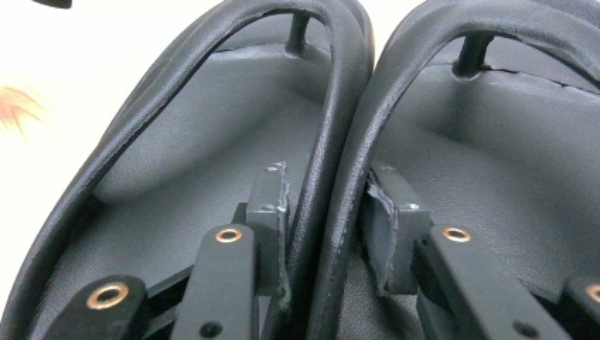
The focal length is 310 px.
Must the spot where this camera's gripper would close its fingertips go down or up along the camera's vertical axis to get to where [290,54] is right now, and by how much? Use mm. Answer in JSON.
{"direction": "up", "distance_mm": 77}

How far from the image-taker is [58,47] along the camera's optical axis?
255mm

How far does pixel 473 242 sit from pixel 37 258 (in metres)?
0.157

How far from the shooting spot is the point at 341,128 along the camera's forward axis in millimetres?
96

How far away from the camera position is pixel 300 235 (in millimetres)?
81

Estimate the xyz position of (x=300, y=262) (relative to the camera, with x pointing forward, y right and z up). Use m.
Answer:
(0.080, 0.000, -0.024)

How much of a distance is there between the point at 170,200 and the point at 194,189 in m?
0.013

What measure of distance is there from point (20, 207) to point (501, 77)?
0.281m

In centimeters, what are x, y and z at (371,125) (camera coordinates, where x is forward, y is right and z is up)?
(8.9, 2.1, 1.3)

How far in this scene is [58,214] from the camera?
12.7 cm

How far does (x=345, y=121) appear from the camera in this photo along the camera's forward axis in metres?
0.097

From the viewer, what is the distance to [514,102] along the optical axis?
0.529 feet

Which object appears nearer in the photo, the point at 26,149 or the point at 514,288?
the point at 514,288

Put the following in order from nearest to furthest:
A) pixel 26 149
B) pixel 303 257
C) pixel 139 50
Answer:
pixel 303 257 < pixel 26 149 < pixel 139 50

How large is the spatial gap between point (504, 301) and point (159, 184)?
0.512ft

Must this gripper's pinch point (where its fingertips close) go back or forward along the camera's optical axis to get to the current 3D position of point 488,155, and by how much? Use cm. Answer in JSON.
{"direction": "forward", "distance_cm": 2.9}

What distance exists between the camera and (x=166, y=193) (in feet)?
0.526

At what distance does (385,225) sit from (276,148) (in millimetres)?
98

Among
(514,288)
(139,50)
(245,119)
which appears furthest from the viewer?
(139,50)

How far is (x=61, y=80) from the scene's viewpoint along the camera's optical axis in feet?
0.754

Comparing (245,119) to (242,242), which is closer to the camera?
(242,242)

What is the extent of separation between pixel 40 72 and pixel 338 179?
27.5 centimetres

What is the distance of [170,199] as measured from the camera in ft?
0.518

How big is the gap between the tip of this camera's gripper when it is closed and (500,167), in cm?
8.4

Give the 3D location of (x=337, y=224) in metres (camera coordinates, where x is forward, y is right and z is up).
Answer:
(0.082, 0.010, -0.015)

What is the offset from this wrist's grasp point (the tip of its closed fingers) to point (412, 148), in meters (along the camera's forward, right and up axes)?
(0.035, 0.045, 0.017)

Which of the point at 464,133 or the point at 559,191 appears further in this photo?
the point at 464,133
